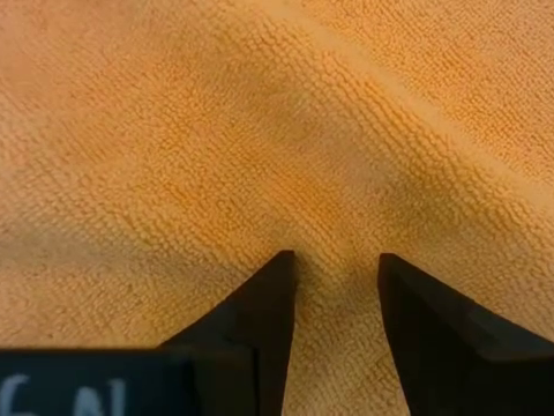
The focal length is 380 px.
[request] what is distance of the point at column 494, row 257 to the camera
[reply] Roughly 4.1 inches.
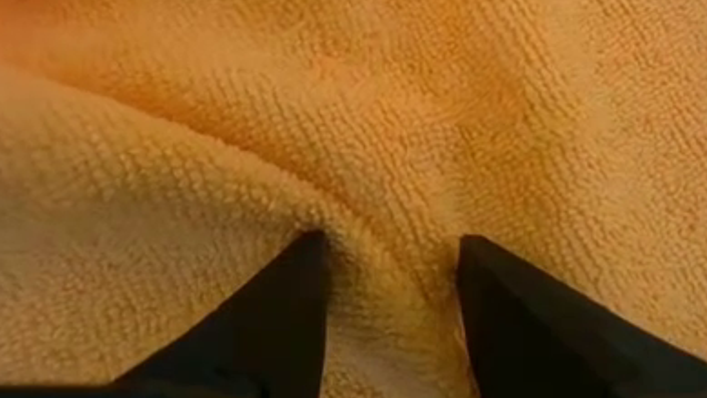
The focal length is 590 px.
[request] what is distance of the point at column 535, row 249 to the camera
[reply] Roughly 4.6 inches.
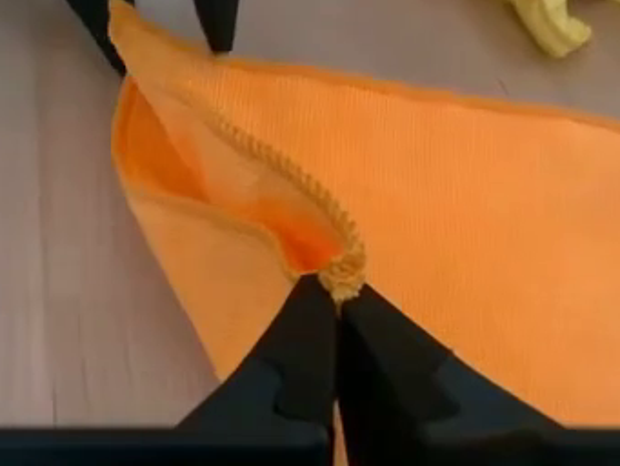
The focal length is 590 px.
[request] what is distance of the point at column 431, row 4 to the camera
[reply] Roughly 11.8 inches.
